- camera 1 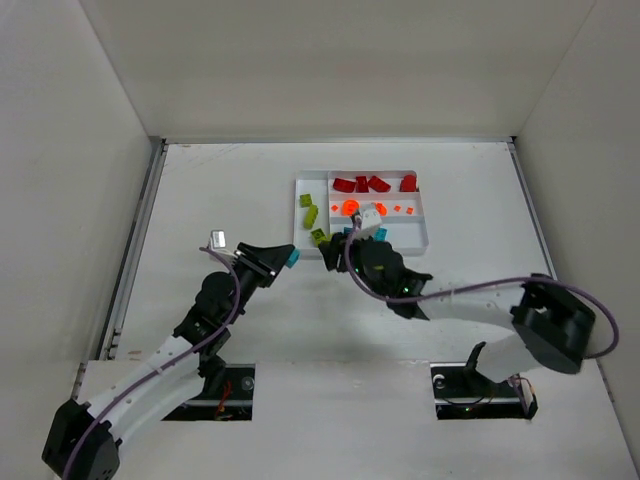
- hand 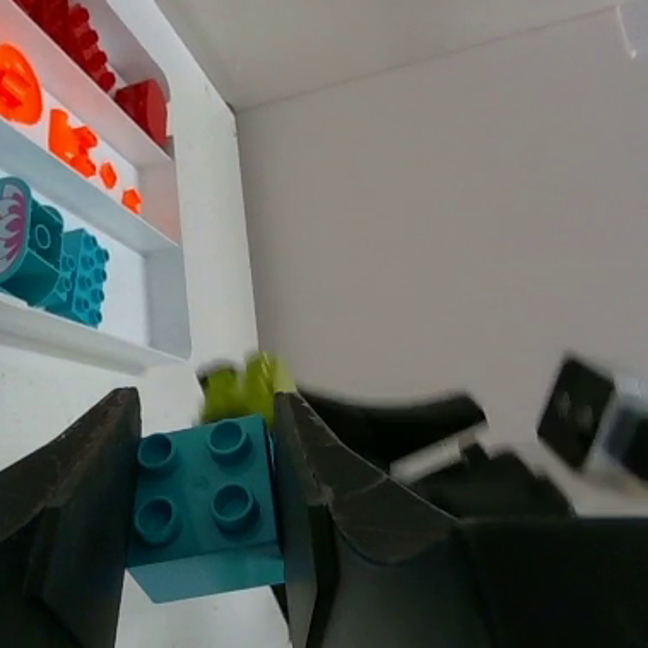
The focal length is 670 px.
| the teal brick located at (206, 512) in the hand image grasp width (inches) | 1.1 |
